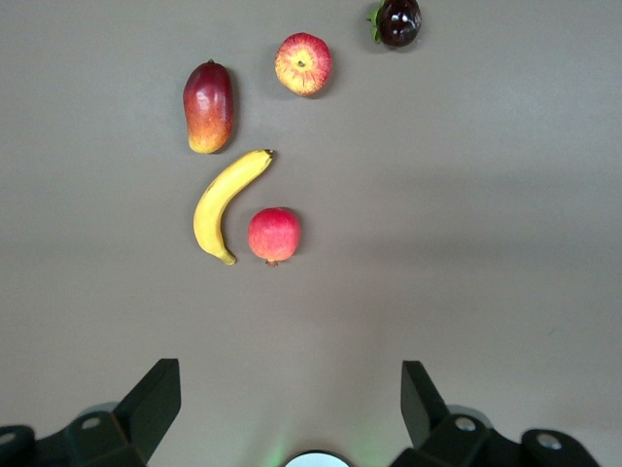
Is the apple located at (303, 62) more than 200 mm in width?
No
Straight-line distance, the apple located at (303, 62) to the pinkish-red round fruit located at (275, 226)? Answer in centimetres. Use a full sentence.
The segment joining the apple located at (303, 62) and the pinkish-red round fruit located at (275, 226) has a length of 21.6 cm.
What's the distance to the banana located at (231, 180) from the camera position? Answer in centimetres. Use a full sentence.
The estimated depth of the banana located at (231, 180) from the camera is 54.4 cm.
